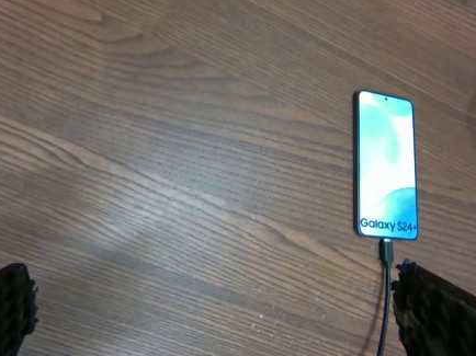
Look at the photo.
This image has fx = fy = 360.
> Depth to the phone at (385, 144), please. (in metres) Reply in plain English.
The distance from the camera to the phone at (385, 144) is 0.384m.
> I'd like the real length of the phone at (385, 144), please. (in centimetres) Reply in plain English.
Physically, the phone at (385, 144) is about 15.8cm in length.
